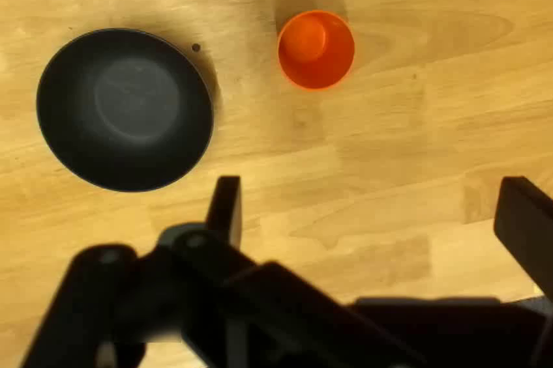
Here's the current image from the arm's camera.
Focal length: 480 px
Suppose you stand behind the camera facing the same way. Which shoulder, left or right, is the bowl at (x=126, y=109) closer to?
left
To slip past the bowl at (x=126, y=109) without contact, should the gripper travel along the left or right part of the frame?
right
